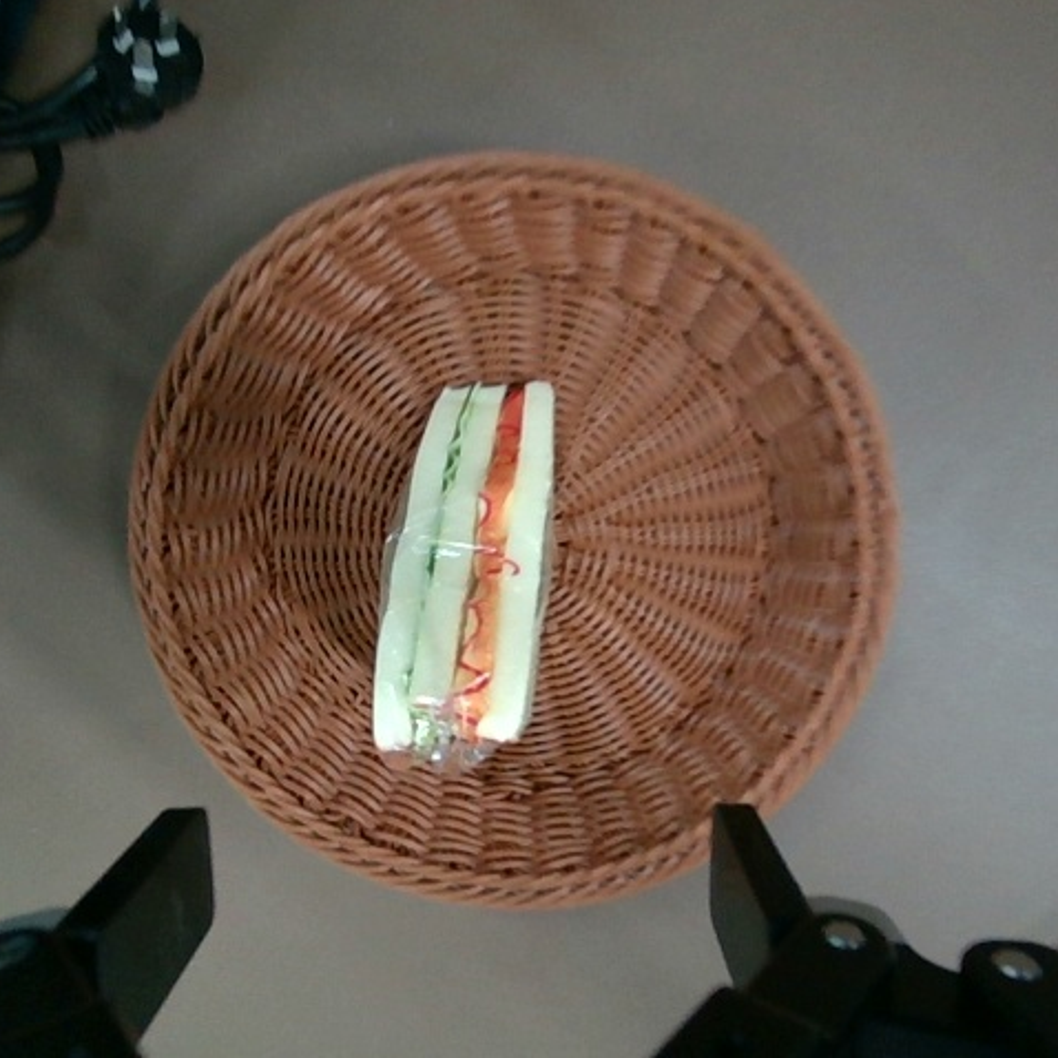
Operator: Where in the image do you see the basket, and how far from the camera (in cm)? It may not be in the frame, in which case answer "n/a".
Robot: (x=744, y=328), 33 cm
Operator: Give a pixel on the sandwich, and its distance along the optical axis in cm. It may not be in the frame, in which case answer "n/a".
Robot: (x=461, y=572), 29 cm
